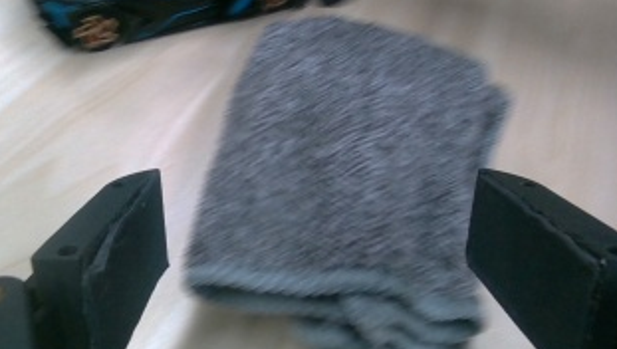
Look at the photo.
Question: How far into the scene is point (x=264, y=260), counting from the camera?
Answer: I'd estimate 13.8 cm.

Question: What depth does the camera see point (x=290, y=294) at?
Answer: About 13.8 cm.

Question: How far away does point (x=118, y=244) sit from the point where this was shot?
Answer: 6.9 cm.

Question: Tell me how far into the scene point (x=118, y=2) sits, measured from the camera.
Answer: Estimated at 17.9 cm.

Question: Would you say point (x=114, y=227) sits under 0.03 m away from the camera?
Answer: nope

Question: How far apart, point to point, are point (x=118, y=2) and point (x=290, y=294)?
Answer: approx 14.2 cm

